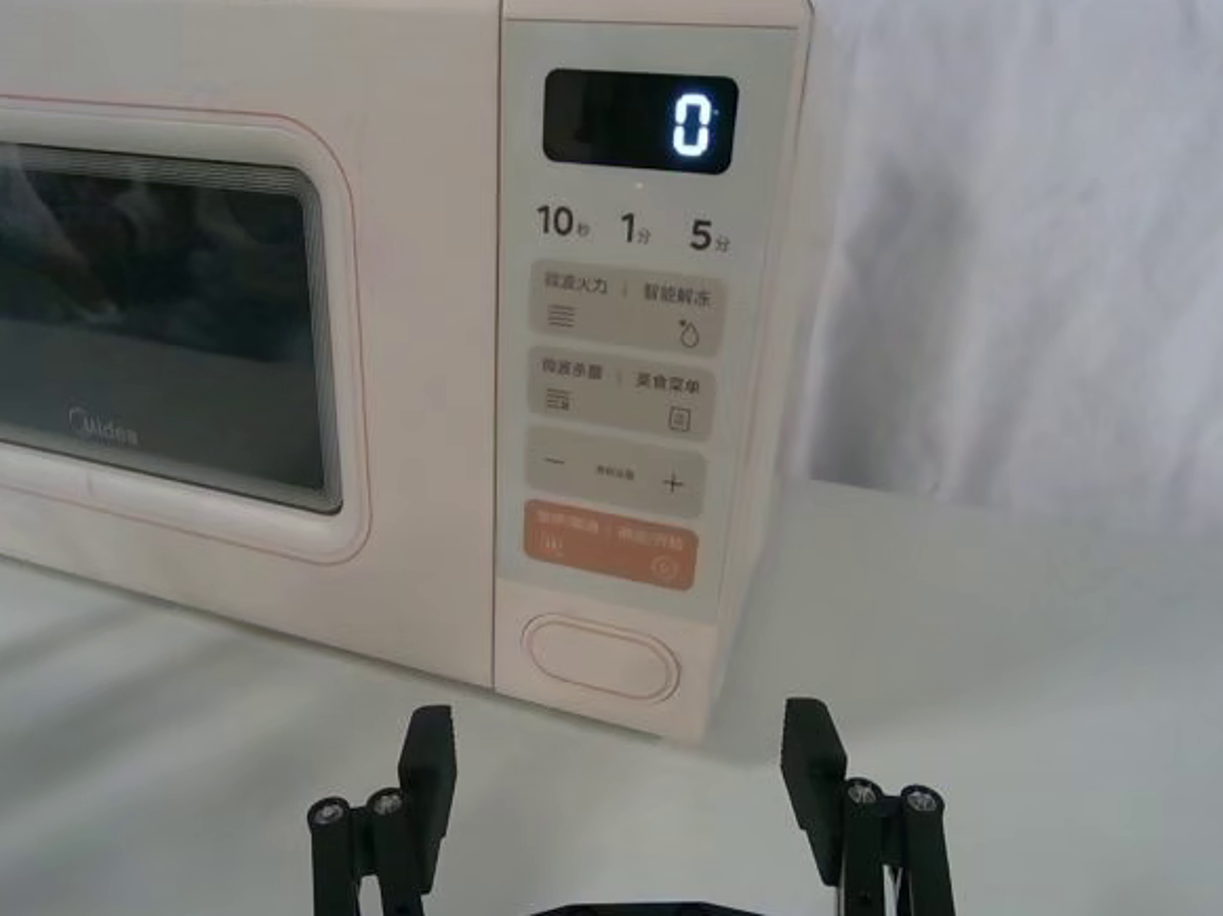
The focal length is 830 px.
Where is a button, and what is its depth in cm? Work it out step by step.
Pixel: (577, 651)
Endpoints: (522, 638), (679, 677)
Span in the image = √((679 - 522)² + (677 - 638)²) = 162 px
Real span ≈ 5.7 cm
Distance = focal length · real span / span in the image = 830 · 5.7 / 162 = 29.2 cm
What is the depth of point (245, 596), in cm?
33.9
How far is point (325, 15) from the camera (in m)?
0.23
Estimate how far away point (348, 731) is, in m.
0.31
